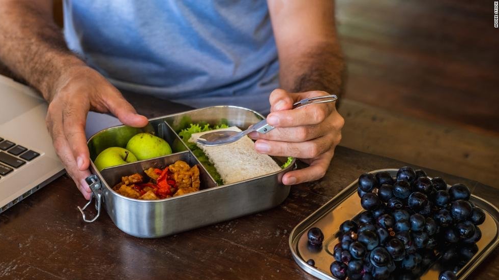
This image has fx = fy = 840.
(1) How big is the metal tray located at x=187, y=203 along its longest side? Measure in metres.
Solution: 0.188 m
(2) Length of the metal clasp located at x=94, y=195? Measure in metres.
Solution: 0.043 m
(3) Would you mind estimating how wide the metal clasp located at x=94, y=195 is? Measure in metres.
Solution: 0.023 m
